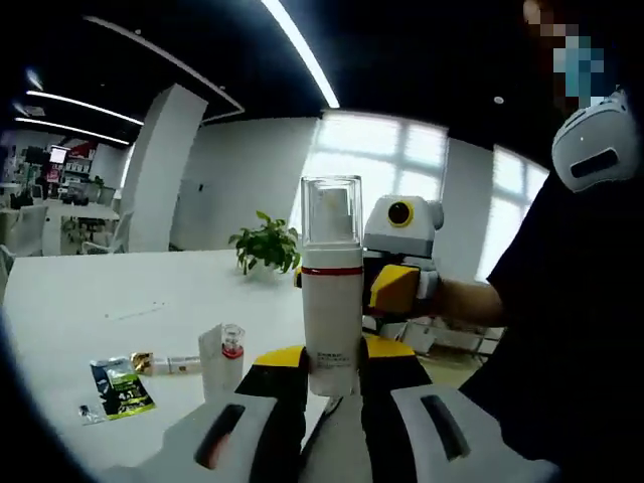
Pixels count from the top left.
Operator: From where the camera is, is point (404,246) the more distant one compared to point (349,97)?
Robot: nope
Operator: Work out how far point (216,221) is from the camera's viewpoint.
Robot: 3.05 metres
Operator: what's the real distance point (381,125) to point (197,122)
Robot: 2.73 metres
